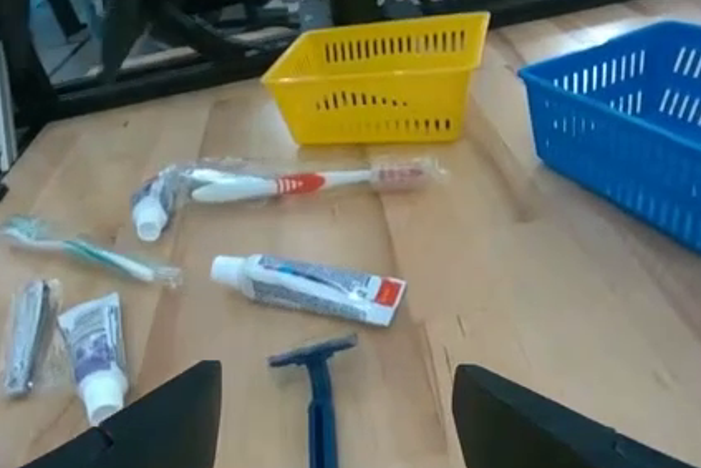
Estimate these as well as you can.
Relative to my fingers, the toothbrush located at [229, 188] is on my left.
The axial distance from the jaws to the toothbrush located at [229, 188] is 27.4 centimeters.
